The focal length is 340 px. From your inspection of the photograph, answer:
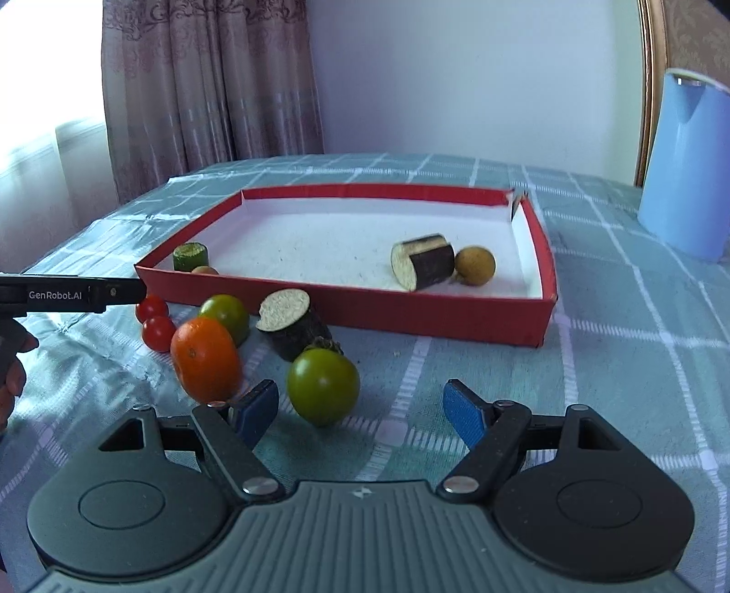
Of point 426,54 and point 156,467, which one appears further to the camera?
point 426,54

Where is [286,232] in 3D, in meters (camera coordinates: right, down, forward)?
(-0.076, -0.072, 0.337)

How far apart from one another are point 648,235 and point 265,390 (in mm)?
448

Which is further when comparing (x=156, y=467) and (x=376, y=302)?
(x=376, y=302)

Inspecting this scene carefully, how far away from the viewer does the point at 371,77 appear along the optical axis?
1076mm

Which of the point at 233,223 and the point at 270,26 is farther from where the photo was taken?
the point at 270,26

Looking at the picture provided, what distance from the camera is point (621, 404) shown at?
13.9 centimetres

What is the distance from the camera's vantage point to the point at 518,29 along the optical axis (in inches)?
27.53

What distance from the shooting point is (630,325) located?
7.34 inches

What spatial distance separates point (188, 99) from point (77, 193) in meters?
0.452

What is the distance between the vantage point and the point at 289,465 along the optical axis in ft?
0.450

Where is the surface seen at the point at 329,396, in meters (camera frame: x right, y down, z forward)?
(-0.013, 0.039, 0.142)

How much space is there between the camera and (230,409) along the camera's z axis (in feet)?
0.311

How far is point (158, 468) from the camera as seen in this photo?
0.180 feet

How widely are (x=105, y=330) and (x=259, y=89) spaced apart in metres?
1.193

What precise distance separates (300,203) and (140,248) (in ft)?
0.699

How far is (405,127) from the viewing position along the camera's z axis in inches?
44.34

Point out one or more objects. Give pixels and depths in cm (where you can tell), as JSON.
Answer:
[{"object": "teal checked cloth", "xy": [639, 365], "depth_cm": 15.7}, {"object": "red box", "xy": [411, 315], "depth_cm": 19.0}, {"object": "light blue jug", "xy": [685, 169]}]
